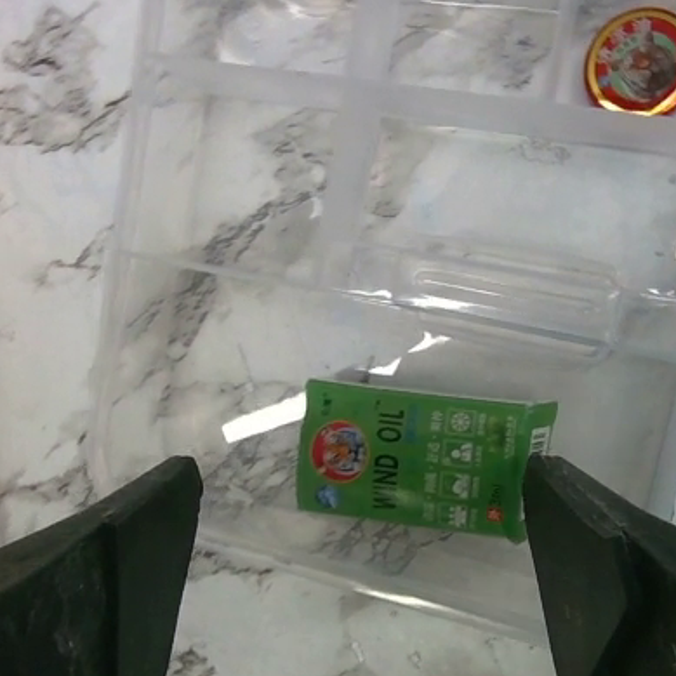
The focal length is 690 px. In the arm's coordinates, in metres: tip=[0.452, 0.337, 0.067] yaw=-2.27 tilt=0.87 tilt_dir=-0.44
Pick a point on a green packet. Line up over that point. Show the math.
Green packet: at (386, 452)
Spot straight below the gripper: (384, 457)
Gap right in the image ≈ 0.001 m
Gap up in the image ≈ 0.001 m
Image right, in the arm's axes = (cos(yaw), sin(yaw)) = (cos(-2.27), sin(-2.27)) = (-0.644, -0.765)
Image up, in the arm's axes = (-sin(yaw), cos(yaw)) = (0.765, -0.644)
Move = gap right · image right + gap up · image up = 0.001 · (-0.644, -0.765) + 0.001 · (0.765, -0.644) = (0.000, -0.001) m
New position = tip + move = (0.452, 0.337) + (0.000, -0.001) = (0.452, 0.336) m
Distance to move = √(0.000² + (-0.001)²) = 0.001 m
Lined up before moving (within 0.02 m)? 0.001 < 0.02, so yes
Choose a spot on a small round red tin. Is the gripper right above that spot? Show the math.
Small round red tin: at (645, 53)
Spot straight below the gripper: (384, 457)
Gap right in the image ≈ 0.060 m
Gap up in the image ≈ 0.093 m
Image right, in the arm's axes = (cos(yaw), sin(yaw)) = (cos(-2.27), sin(-2.27)) = (-0.644, -0.765)
Image up, in the arm's axes = (-sin(yaw), cos(yaw)) = (0.765, -0.644)
Move = gap right · image right + gap up · image up = 0.060 · (-0.644, -0.765) + 0.093 · (0.765, -0.644) = (0.033, -0.106) m
New position = tip + move = (0.452, 0.337) + (0.033, -0.106) = (0.485, 0.231) m
Distance to move = √(0.033² + (-0.106)²) = 0.111 m
Lined up (within 0.02 m)? 0.111 ≥ 0.02, so no
